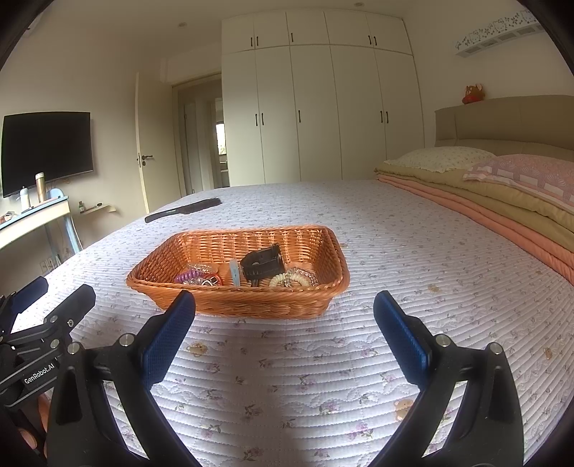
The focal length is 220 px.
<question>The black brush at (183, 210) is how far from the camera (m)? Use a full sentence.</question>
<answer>Along the camera's viewing axis, the black brush at (183, 210) is 0.832 meters out.</answer>
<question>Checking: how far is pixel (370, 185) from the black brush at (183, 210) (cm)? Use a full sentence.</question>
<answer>The Euclidean distance from pixel (370, 185) to the black brush at (183, 210) measures 98.7 centimeters.</answer>
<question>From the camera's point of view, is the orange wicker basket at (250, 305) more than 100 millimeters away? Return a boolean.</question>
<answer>True</answer>
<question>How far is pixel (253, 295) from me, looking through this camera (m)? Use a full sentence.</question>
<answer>The distance from the camera to pixel (253, 295) is 0.213 meters.</answer>
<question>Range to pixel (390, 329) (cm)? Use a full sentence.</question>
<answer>Pixel (390, 329) sits 8.6 centimeters from the camera.</answer>
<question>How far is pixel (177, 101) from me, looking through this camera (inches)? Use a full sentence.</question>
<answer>Pixel (177, 101) lies at roughly 98.9 inches from the camera.</answer>
